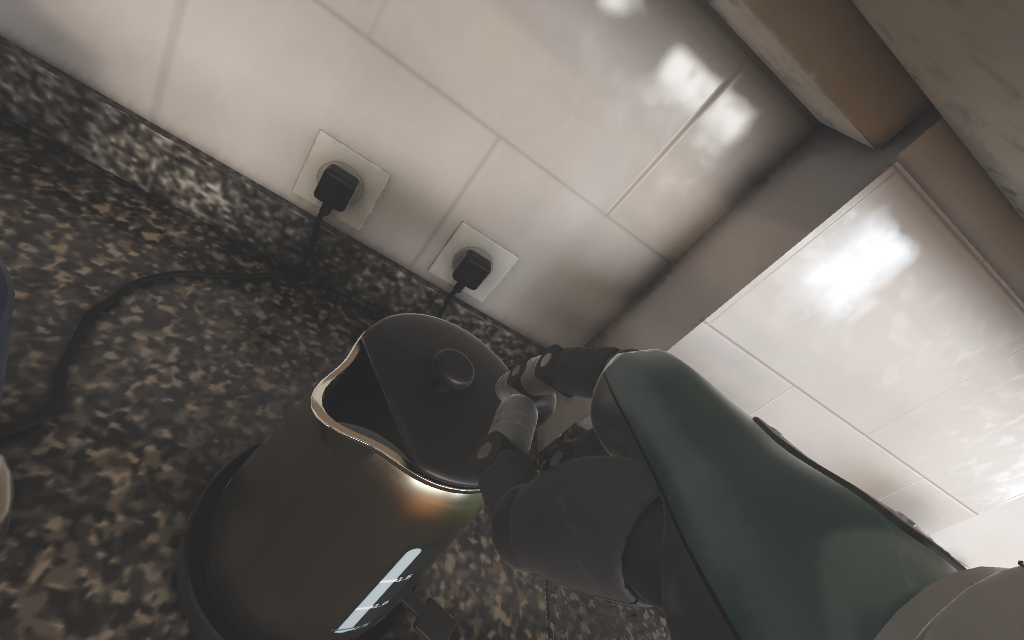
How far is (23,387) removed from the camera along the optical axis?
0.332m

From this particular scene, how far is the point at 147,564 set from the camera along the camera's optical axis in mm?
309

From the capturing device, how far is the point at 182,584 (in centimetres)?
30.2

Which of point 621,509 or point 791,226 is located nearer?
point 621,509

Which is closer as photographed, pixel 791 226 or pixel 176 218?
pixel 791 226

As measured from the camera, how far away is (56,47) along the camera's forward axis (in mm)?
443

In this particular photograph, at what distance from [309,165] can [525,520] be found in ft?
1.647

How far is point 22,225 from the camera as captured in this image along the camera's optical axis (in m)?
0.409

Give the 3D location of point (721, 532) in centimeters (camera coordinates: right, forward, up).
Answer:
(3.3, 7.4, -3.4)

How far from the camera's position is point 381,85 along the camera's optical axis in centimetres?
46.2

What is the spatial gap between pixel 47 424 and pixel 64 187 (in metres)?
0.268

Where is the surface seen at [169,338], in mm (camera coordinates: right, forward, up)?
(-308, 421, -17)

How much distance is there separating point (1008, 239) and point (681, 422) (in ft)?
1.805

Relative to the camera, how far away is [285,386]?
45.9 cm

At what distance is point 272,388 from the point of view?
0.449m

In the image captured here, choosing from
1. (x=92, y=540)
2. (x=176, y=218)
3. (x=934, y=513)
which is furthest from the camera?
(x=934, y=513)

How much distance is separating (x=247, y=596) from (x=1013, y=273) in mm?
706

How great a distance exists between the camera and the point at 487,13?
0.426 meters

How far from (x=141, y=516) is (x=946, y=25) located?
0.590 m

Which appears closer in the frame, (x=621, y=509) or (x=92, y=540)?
(x=621, y=509)

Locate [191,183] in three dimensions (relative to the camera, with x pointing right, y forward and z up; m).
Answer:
(-0.349, 0.510, 0.149)

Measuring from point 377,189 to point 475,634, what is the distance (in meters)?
0.452

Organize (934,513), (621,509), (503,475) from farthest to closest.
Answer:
(934,513) → (503,475) → (621,509)
